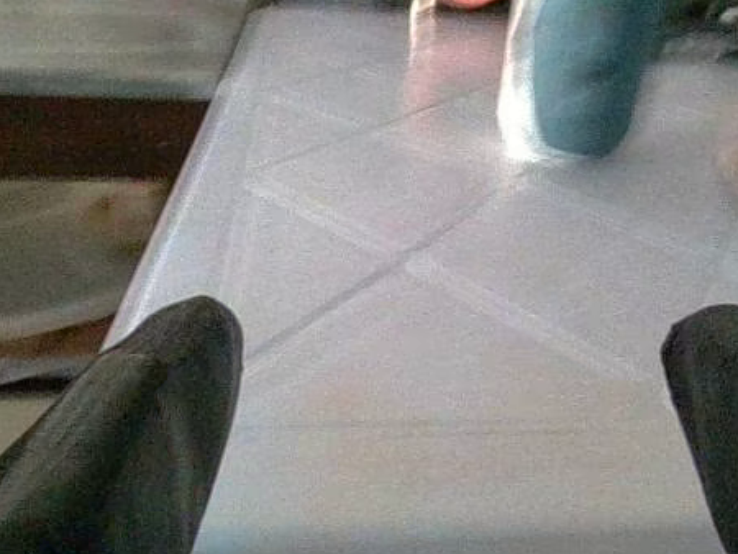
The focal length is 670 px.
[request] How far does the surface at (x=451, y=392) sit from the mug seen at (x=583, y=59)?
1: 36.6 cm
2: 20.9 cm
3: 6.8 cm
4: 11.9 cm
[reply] 2: 20.9 cm
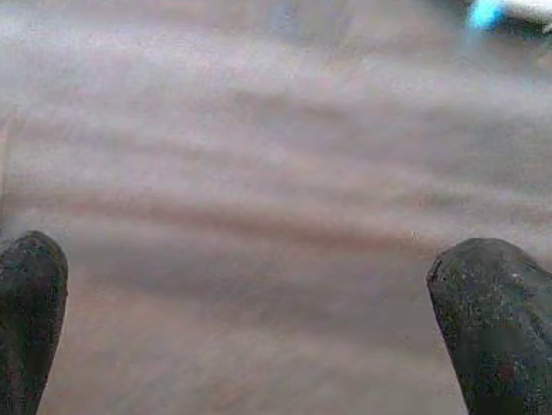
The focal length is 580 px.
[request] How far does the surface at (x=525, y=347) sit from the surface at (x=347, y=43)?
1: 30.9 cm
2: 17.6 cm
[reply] 2: 17.6 cm
